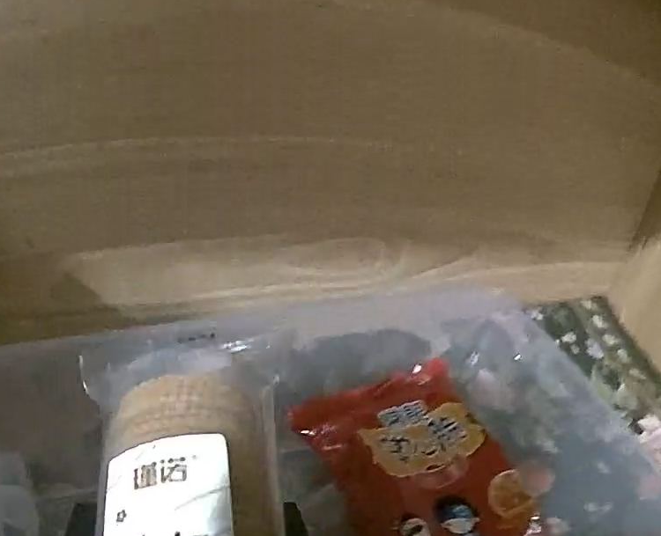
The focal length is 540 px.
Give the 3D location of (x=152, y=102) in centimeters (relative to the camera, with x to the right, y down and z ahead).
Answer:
(-7.1, -7.3, 21.5)

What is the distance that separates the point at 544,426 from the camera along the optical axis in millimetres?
277

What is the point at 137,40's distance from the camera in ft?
0.651

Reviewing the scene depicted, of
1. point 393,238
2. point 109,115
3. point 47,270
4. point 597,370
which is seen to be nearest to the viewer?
point 109,115

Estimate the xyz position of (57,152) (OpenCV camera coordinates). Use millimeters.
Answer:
(-111, -54, 207)

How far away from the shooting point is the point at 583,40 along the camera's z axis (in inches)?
11.60

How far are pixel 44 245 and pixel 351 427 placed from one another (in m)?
0.161

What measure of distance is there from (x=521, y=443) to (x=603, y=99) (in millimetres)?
231

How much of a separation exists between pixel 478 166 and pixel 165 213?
18.2 centimetres

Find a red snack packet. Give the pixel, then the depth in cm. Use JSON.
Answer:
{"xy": [434, 501], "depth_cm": 20.1}

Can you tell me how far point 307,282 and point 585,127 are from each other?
22.1cm

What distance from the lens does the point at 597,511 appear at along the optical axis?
0.251 m

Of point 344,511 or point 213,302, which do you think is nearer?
point 344,511

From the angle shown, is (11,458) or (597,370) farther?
(597,370)

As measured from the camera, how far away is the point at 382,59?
0.251m

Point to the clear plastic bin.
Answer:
(655, 510)

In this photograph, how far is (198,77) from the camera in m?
0.219

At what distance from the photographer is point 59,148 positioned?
206 millimetres

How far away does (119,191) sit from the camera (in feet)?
0.755
